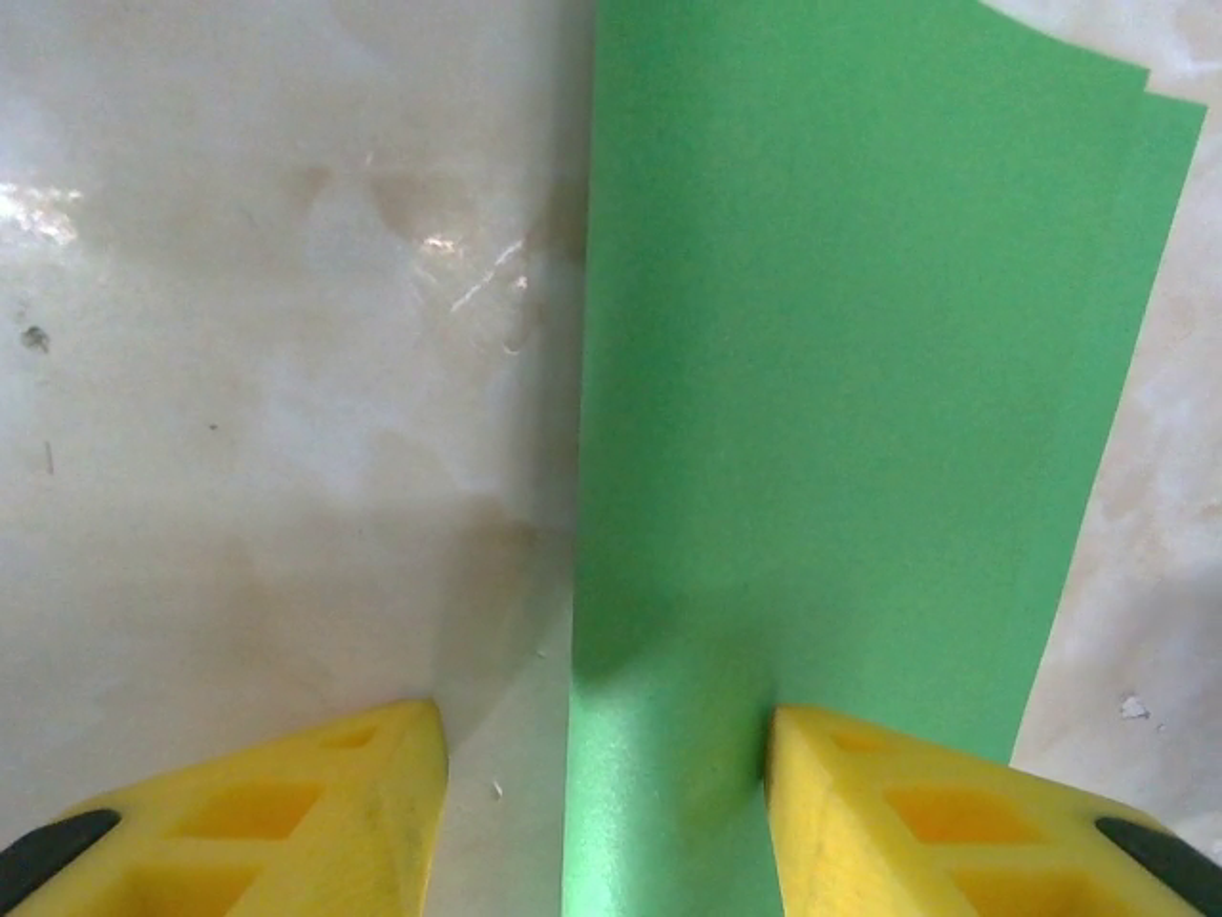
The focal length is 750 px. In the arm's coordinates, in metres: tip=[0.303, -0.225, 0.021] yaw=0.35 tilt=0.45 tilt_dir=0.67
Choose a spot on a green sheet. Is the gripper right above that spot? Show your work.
Green sheet: pixel (881, 218)
Spot straight below the gripper: (604, 739)
Gap right in the picture ≈ 0.037 m
Gap up in the picture ≈ 0.062 m
Picture right, in the arm's axes = (cos(yaw), sin(yaw)) = (cos(0.35), sin(0.35)) = (0.939, 0.343)
Picture up, in the arm's axes = (-sin(yaw), cos(yaw)) = (-0.343, 0.939)
Move = gap right × picture right + gap up × picture up = 0.037 × (0.939, 0.343) + 0.062 × (-0.343, 0.939) = (0.013, 0.071) m
New position = tip + move = (0.303, -0.225) + (0.013, 0.071) = (0.316, -0.154) m
Length of the move = √(0.013² + 0.071²) = 0.072 m
Lined up (within 0.02 m)? 0.072 ≥ 0.02, so no
